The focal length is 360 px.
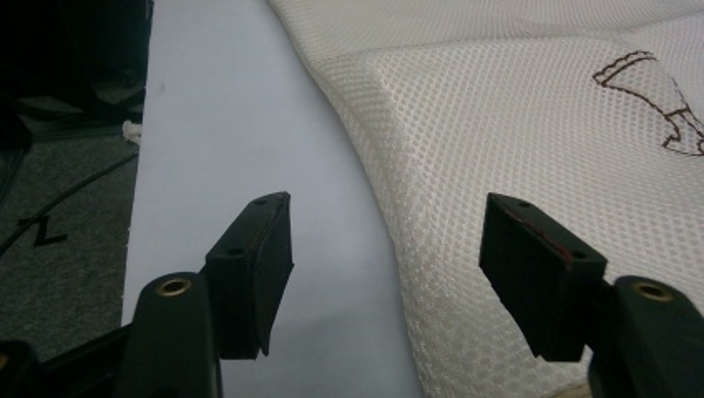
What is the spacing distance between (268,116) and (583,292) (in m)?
0.167

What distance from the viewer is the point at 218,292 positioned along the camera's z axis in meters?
0.066

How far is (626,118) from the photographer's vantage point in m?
0.206

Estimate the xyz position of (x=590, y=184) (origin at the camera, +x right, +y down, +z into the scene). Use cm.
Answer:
(11.7, -0.7, 17.5)

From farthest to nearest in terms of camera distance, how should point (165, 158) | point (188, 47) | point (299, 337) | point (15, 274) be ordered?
1. point (15, 274)
2. point (188, 47)
3. point (165, 158)
4. point (299, 337)

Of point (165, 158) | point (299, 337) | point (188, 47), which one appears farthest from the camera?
point (188, 47)

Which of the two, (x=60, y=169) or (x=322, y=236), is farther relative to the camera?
(x=60, y=169)

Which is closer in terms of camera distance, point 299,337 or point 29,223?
point 299,337

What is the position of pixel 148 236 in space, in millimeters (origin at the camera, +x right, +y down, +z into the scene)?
(-83, 15, 146)

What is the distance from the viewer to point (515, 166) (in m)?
0.180

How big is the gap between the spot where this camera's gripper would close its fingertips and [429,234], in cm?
4.4

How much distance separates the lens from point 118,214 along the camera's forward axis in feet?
3.435

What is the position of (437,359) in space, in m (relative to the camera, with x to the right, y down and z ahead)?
(0.029, 0.054, 0.121)

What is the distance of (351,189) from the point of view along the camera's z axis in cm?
16.6

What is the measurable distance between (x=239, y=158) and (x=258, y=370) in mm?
98

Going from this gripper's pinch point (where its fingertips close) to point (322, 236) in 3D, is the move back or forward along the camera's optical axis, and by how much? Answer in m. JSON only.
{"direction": "forward", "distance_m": 0.036}

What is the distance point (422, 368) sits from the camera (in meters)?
0.122

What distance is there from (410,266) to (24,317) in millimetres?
1103

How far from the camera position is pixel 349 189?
0.166 meters

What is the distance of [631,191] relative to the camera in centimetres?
17.5

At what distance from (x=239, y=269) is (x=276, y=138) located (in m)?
0.129

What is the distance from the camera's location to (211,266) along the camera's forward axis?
0.065 m

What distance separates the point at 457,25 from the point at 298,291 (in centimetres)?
23.9

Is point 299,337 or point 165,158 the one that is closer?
point 299,337

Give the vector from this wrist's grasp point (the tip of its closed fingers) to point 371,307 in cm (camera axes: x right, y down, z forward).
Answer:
(-0.3, 3.2, 1.9)

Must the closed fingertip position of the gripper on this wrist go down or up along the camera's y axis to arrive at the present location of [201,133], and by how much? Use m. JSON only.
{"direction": "up", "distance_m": 0.041}

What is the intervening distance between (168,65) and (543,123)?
22.6 centimetres
